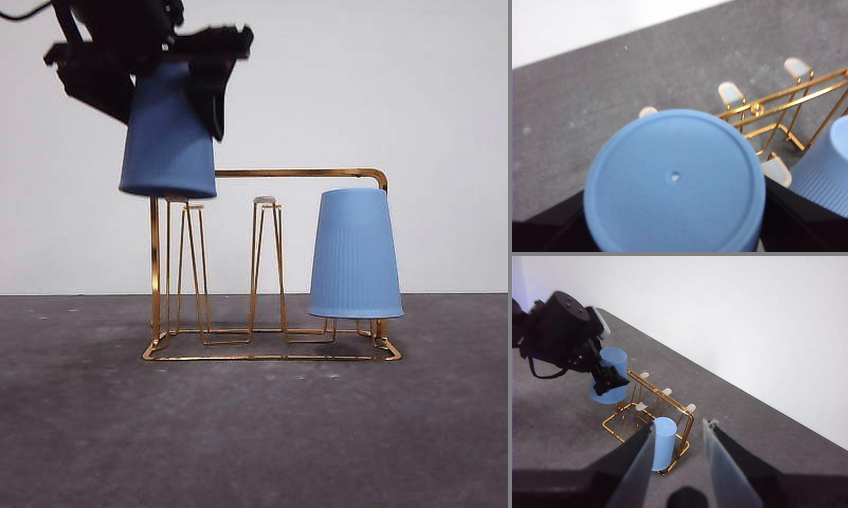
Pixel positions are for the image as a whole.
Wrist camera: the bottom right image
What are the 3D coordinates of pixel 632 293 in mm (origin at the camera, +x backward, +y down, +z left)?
(-1000, -372, 218)

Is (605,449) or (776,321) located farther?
(776,321)

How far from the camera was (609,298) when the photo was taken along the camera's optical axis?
1.071 meters

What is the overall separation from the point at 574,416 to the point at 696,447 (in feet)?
1.136

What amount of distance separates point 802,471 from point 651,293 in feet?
2.719

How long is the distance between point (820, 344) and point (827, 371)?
9.2 centimetres

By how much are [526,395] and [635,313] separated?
559 millimetres

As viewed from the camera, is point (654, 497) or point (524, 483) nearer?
point (524, 483)

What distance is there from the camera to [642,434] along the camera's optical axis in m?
0.108

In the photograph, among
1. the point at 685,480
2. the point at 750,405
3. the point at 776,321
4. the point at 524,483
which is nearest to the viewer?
the point at 524,483

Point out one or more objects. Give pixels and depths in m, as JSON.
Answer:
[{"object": "rack", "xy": [619, 432], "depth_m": 0.647}]

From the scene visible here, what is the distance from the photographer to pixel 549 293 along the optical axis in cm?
125.0

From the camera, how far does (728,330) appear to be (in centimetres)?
86.4

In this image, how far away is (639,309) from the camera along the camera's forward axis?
1.024 m

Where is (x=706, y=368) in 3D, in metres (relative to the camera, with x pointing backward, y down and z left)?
(-0.987, -0.053, -0.093)

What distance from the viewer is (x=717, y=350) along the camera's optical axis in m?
0.924

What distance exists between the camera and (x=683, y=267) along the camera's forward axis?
84.0 cm

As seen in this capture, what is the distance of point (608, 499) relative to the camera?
65mm
